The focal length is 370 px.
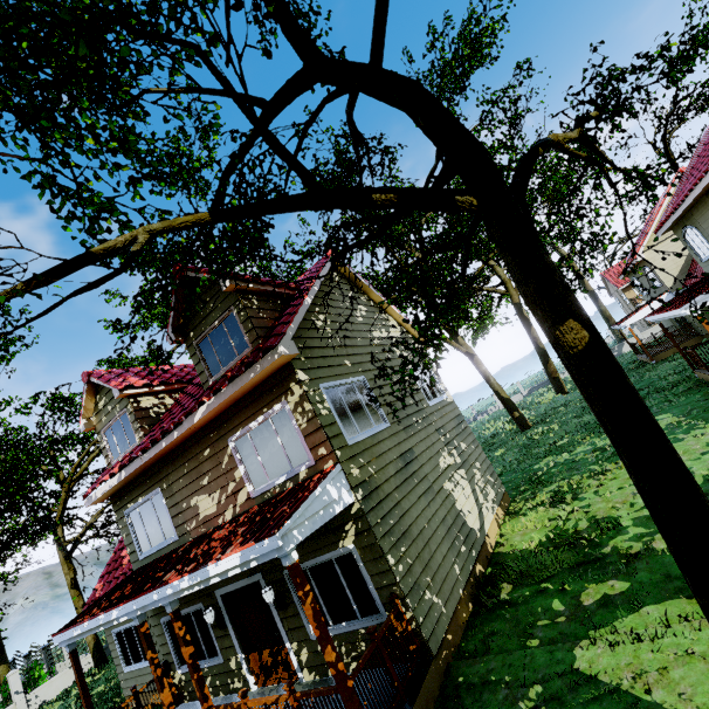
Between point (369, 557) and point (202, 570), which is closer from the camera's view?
point (202, 570)

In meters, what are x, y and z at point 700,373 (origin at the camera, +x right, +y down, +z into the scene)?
(13.71, 0.78, 14.73)

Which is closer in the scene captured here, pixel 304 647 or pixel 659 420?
pixel 304 647

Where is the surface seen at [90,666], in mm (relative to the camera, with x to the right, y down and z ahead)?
(-14762, 17460, 20998)

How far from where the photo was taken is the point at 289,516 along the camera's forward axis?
5479 mm

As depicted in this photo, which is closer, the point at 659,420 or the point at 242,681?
the point at 242,681

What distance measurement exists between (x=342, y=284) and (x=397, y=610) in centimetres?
839

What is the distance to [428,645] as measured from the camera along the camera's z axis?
6258mm

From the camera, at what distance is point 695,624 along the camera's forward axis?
4.74 metres

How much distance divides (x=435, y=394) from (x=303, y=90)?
9.82 meters

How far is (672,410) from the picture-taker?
522 inches

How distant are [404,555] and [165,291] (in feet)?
21.1

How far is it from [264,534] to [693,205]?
18522mm

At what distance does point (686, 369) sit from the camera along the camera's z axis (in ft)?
59.4

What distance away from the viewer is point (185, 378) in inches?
470

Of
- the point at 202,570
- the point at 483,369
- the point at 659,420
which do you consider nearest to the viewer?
the point at 202,570

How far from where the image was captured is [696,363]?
1501 cm

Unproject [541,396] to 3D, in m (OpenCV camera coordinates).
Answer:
(18.19, 4.09, 36.35)

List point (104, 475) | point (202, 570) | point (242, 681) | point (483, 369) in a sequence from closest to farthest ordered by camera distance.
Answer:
1. point (202, 570)
2. point (242, 681)
3. point (104, 475)
4. point (483, 369)

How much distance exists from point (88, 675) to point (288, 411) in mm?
23617

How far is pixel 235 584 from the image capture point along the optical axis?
27.8 ft

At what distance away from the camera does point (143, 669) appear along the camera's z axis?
1213 cm

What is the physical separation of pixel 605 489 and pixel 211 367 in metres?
10.6
